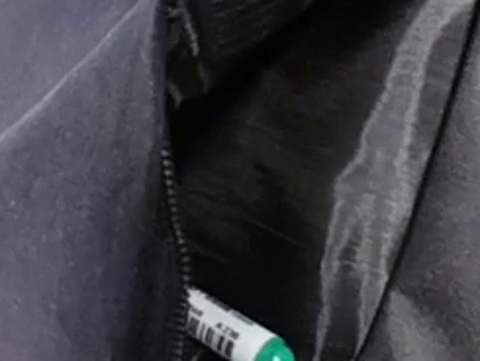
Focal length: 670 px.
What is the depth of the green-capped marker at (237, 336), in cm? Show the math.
Physical span ≈ 1.2 cm
Opposite edges: (224, 359), (248, 318)
Span in pixels = √((248 - 224)² + (359 - 318)²) = 48 px
Distance from the camera = focal length × physical span / span in pixels = 670 × 1.2 / 48 = 16.8 cm
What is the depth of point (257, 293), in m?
0.17
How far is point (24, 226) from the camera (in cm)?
12.8
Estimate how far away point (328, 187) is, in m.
0.17
